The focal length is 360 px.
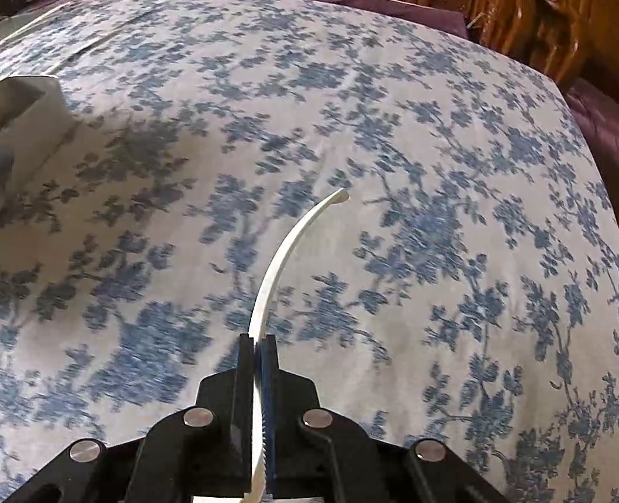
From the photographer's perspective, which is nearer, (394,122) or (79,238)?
(79,238)

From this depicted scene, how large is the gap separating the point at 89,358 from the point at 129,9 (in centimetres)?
63.1

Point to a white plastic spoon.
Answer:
[287,249]

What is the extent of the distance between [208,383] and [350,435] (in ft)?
0.141

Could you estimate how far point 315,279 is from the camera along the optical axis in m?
0.211

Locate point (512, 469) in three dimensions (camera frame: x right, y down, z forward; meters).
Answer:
(0.121, 0.120, 0.154)

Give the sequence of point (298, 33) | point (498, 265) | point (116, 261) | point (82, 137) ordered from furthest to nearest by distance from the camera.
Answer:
point (298, 33) → point (82, 137) → point (498, 265) → point (116, 261)

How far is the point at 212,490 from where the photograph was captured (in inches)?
2.45

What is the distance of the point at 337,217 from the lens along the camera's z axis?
23.9 centimetres

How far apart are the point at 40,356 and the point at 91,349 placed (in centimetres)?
3.6

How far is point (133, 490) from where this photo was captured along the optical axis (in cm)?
5.0

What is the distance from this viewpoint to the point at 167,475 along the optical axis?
0.056 m

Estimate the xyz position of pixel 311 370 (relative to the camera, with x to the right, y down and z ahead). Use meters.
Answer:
(0.002, 0.061, 0.180)

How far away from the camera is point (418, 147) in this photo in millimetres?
293

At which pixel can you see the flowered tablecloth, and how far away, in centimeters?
[317,97], 32.1 centimeters

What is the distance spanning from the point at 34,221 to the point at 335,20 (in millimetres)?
479

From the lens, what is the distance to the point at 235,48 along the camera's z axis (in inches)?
14.86

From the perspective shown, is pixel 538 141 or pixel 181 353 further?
pixel 538 141

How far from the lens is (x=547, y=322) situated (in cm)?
20.9
